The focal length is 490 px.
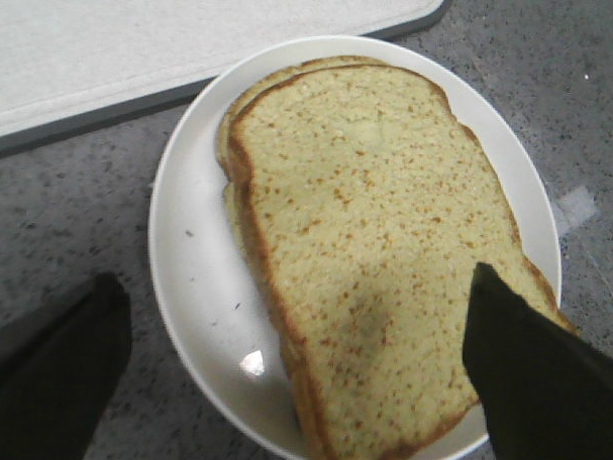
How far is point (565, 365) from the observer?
7.5cm

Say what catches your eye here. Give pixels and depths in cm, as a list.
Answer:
- speckled wholemeal bread [373,247]: 18.0 cm

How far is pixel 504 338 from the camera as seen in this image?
0.298 feet

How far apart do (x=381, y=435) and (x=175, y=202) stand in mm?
110

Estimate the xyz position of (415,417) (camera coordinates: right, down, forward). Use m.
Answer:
(0.036, 0.062, 0.168)

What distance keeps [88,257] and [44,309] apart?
112 millimetres

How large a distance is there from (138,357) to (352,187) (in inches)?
3.93

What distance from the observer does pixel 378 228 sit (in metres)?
0.18

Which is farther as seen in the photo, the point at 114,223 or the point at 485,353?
the point at 114,223

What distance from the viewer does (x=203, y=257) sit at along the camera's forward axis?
196 millimetres

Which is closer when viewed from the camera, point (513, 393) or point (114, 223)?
point (513, 393)

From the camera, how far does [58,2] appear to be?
203mm

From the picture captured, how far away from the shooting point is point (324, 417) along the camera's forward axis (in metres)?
0.16

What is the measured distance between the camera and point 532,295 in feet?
0.65

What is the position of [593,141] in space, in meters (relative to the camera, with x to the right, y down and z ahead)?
(0.167, -0.052, 0.287)

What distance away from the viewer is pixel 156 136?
0.21 m

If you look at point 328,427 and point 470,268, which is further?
point 470,268
